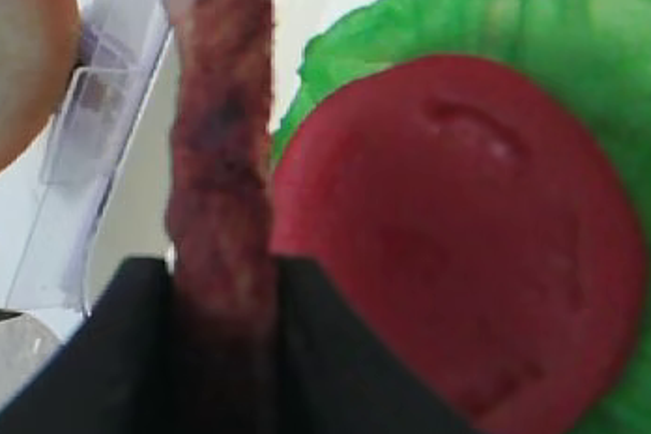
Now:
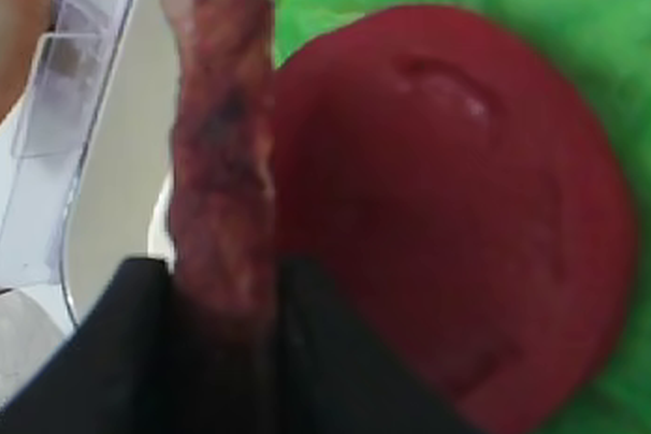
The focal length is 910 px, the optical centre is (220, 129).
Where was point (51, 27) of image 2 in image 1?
[80, 62]
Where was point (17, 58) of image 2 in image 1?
[46, 90]
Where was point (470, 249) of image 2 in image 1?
[490, 278]
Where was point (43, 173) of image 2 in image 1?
[65, 199]
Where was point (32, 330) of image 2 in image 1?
[1, 367]
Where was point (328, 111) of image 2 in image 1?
[359, 148]
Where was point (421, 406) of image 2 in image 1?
on the gripper
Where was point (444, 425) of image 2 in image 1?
on the gripper
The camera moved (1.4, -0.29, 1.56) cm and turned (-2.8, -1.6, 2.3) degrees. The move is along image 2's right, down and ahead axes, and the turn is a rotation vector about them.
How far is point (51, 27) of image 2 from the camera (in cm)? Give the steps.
Match in image 1: (80, 62)
Lens distortion: small
With the camera's turn undone = (80, 62) rotated by (2.8, 1.6, -2.3) degrees = (102, 23)
Disparity in x = 102 − 51 = 51 px
Pixels from centre = 102 − 220 = -118 px
Depth = (focal length × move right − pixels from centre × move ahead) / disparity = (910 × 1.4 − (-118) × 1.56) / 51 = (1274 − (-184.08)) / 51 = 1458.08 / 51 = 28.6 cm
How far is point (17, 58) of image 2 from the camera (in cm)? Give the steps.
Match in image 1: (46, 90)
Lens distortion: small
With the camera's turn undone = (46, 90) rotated by (2.8, 1.6, -2.3) degrees = (69, 52)
Disparity in x = 69 − 17 = 52 px
Pixels from centre = 69 − 220 = -151 px
Depth = (focal length × move right − pixels from centre × move ahead) / disparity = (910 × 1.4 − (-151) × 1.56) / 52 = (1274 − (-235.56)) / 52 = 1509.56 / 52 = 29.0 cm
